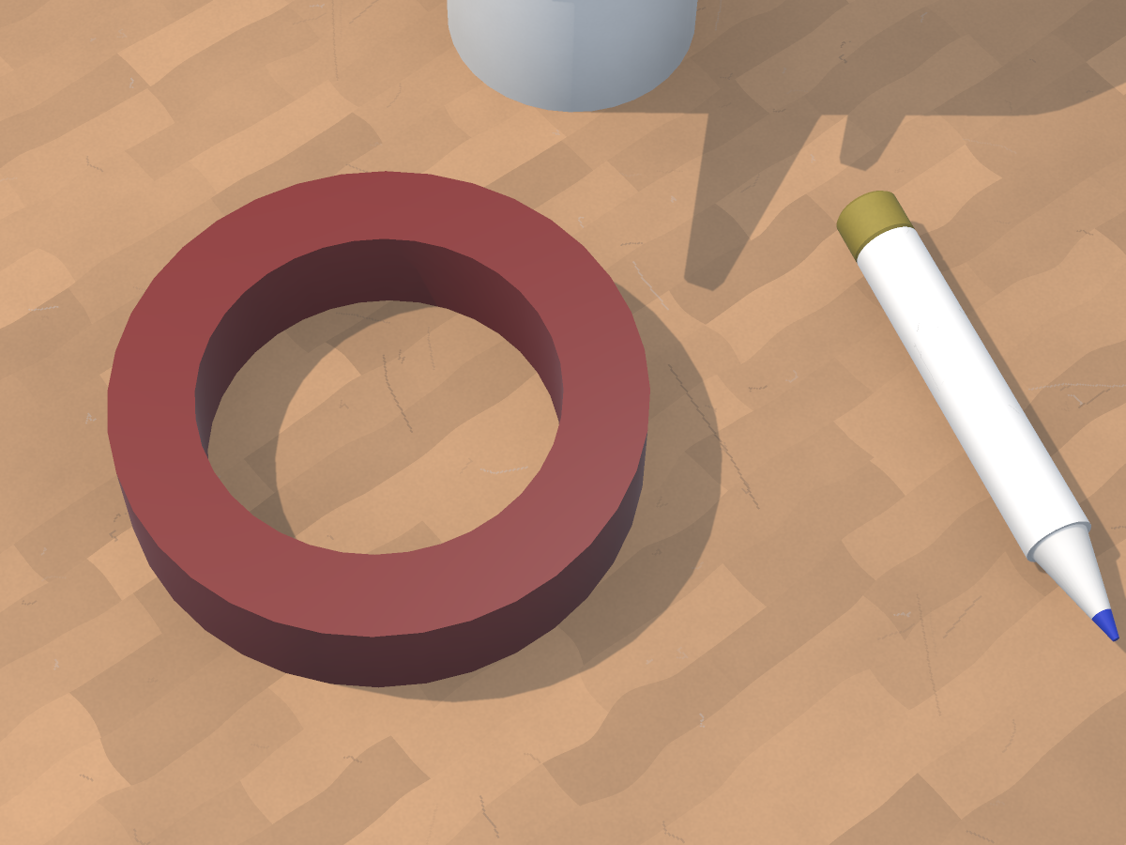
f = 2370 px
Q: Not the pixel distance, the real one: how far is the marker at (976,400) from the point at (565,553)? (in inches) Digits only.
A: 3.8
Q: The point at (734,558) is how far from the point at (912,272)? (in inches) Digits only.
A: 3.0
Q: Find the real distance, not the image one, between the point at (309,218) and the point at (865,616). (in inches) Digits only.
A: 5.7
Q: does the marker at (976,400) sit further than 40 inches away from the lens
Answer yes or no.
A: No
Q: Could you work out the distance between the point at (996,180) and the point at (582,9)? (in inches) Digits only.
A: 4.1
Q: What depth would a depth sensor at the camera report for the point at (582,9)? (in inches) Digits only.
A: 20.7
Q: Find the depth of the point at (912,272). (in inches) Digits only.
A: 20.3
